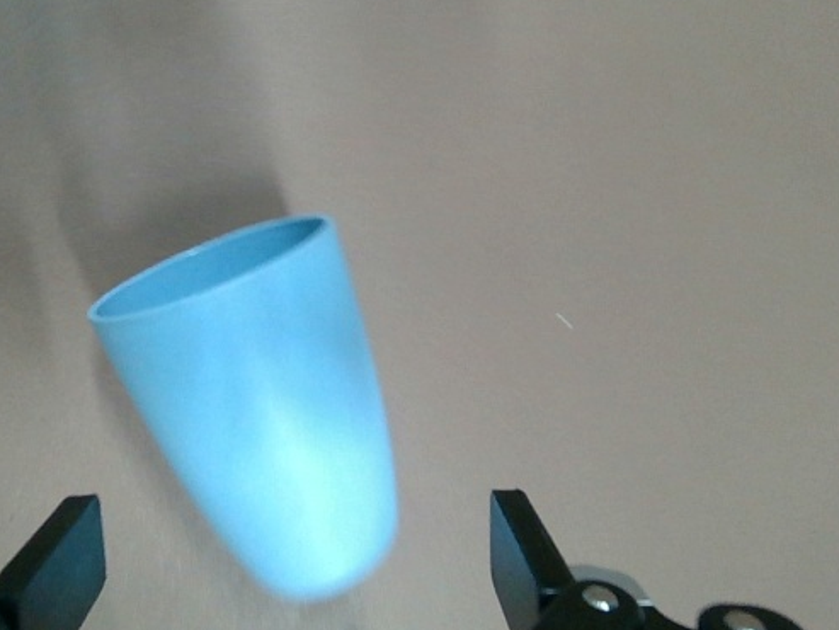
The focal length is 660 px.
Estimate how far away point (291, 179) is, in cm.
24.3
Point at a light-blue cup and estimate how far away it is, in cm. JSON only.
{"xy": [237, 346], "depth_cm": 17.0}
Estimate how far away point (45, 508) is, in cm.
21.9
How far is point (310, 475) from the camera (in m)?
0.186
